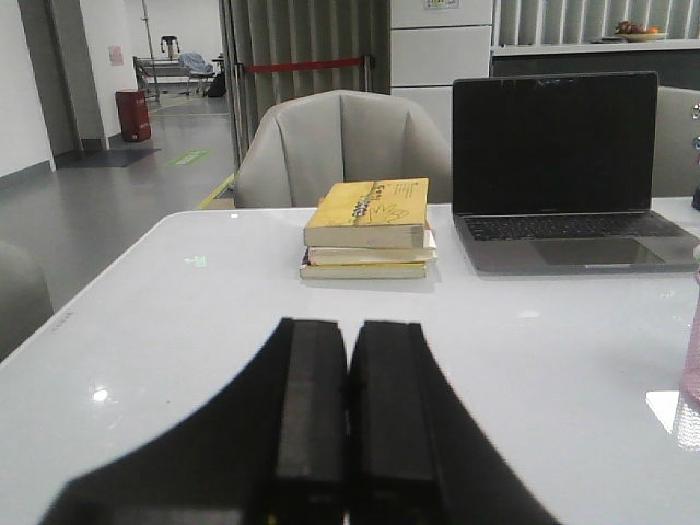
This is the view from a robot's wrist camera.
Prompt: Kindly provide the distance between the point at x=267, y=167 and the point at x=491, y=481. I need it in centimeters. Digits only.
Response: 108.0

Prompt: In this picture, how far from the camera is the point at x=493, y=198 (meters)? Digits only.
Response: 0.830

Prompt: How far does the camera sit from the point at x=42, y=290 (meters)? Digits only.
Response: 0.754

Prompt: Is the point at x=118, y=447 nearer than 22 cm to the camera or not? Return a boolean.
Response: False

